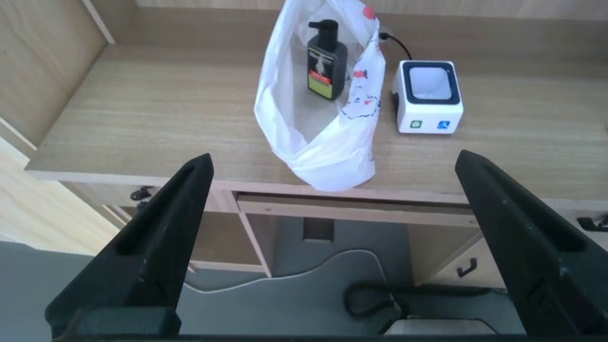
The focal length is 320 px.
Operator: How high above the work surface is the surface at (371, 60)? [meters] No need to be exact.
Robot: 0.08 metres.
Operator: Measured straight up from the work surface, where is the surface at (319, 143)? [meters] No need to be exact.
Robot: 0.10 metres.
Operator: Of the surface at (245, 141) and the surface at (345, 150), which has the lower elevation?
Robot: The surface at (245, 141).
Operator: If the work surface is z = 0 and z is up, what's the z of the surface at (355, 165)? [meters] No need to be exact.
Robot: 0.06 metres.
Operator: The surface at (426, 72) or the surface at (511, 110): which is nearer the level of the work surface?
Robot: The surface at (511, 110).
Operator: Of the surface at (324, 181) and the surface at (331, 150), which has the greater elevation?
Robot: The surface at (331, 150).
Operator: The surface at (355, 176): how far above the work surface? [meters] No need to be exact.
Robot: 0.04 metres.
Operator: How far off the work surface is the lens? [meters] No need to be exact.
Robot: 0.41 metres.
